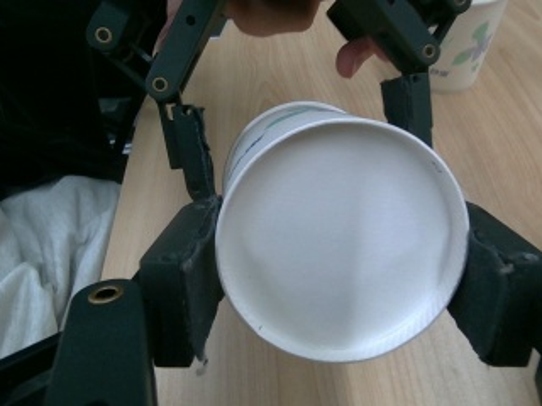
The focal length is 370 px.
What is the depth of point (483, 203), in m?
0.241
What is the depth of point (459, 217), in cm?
8.0
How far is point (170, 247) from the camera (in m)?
0.072
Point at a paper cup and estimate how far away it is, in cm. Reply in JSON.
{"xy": [341, 232], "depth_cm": 8.1}
